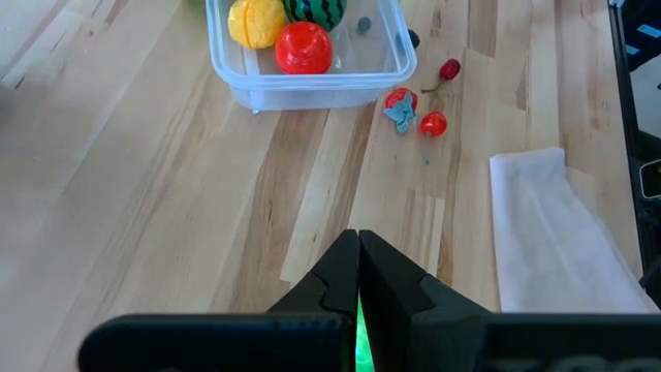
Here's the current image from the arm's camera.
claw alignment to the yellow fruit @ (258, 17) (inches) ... left by 3.1, up by 3.9
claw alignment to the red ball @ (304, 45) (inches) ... left by 1.5, up by 2.9
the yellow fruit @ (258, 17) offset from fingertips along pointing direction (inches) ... 9.5
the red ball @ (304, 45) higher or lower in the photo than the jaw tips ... higher
